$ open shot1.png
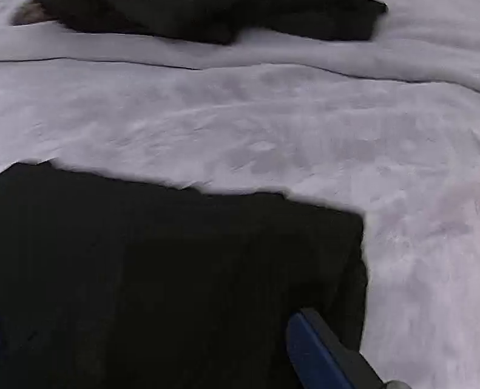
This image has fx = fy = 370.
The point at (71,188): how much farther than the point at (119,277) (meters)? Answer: My estimate is 0.045 m.
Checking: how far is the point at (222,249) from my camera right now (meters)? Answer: It's 0.166 m away.
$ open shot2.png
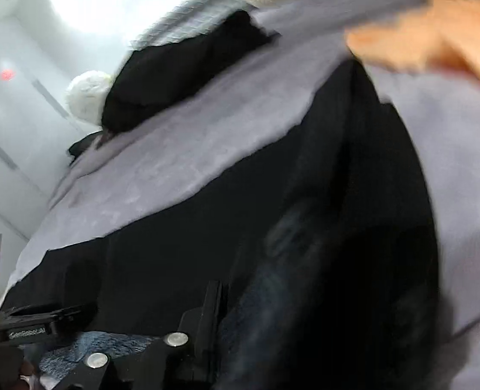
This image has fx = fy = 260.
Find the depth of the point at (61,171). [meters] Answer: It's roughly 1.813 m from the lens.
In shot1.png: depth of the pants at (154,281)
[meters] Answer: Roughly 0.161 m from the viewpoint.
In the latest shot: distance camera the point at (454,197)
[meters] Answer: About 0.099 m from the camera.
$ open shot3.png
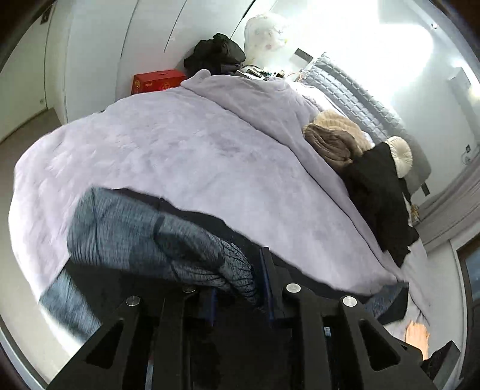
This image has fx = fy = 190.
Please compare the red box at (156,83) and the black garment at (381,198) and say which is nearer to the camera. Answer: It looks like the black garment is nearer.
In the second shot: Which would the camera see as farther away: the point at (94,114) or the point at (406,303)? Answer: The point at (94,114).
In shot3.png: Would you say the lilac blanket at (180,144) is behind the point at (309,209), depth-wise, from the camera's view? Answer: No.
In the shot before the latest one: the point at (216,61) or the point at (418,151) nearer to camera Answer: It's the point at (418,151).
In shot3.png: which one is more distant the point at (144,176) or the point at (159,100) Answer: The point at (159,100) is deeper.
